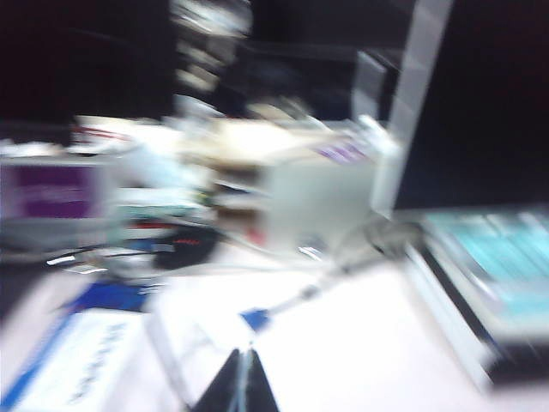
1. distance from fingertips to the blurred blue-tipped adapter at (x=255, y=318)?
A) 0.405 m B) 0.788 m C) 0.208 m
A
